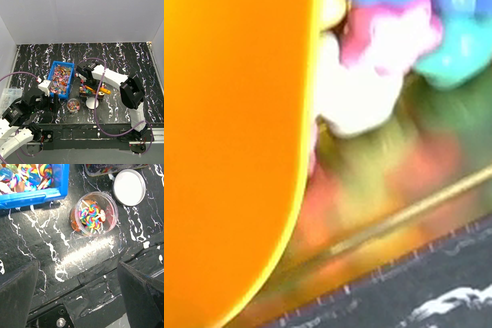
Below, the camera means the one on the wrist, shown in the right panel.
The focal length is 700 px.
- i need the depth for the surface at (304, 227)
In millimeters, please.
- 185 mm
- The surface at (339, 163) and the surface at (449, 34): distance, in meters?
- 0.040 m
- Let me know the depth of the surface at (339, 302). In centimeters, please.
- 29.6 cm
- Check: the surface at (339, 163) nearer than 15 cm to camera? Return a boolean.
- false
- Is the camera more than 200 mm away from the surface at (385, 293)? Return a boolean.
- true
